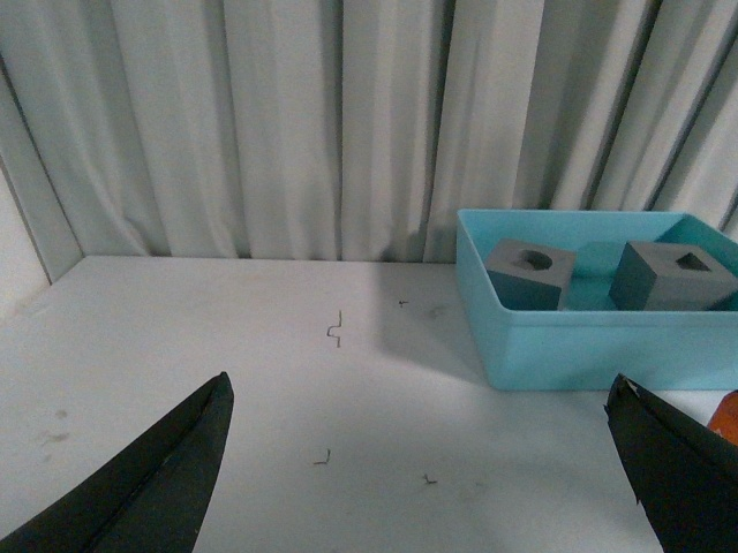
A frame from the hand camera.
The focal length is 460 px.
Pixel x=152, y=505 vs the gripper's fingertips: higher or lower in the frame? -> lower
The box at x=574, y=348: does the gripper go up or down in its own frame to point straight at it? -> down
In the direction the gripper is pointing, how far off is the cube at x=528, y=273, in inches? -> approximately 13.9 in
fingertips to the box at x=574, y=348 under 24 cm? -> no
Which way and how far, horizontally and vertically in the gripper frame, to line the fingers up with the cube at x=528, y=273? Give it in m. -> 0.163 m right, 0.168 m down
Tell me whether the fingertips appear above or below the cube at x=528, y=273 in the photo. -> below
